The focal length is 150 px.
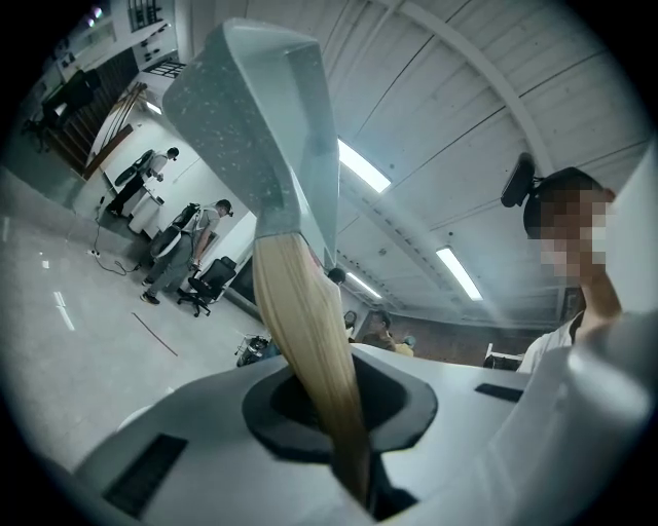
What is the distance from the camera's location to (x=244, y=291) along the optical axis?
176.58 inches

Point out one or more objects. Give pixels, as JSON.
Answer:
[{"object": "pan", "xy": [257, 123]}, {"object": "handle", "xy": [307, 349]}]

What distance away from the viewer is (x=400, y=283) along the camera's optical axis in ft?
11.382

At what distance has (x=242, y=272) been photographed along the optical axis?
4.520 m

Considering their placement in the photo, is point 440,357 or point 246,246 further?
point 246,246

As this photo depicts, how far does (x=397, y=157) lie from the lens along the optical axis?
133.4 cm

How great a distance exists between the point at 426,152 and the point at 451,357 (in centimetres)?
340.9

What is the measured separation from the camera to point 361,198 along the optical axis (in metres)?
2.094

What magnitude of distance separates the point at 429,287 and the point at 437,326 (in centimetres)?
96.7

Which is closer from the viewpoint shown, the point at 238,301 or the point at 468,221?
the point at 468,221

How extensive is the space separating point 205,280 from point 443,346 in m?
4.807

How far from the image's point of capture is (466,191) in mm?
1180

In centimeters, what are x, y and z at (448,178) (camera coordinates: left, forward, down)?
(-117.0, 119.6, -87.5)

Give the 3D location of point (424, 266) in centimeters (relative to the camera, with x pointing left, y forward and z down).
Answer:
(-156.2, 236.7, 0.6)

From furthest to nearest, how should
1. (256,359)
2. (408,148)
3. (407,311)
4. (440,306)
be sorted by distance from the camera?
(407,311)
(440,306)
(256,359)
(408,148)

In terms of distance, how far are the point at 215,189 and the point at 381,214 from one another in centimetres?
307.1

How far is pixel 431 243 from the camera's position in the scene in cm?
205.8

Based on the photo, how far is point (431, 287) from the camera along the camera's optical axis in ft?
9.482
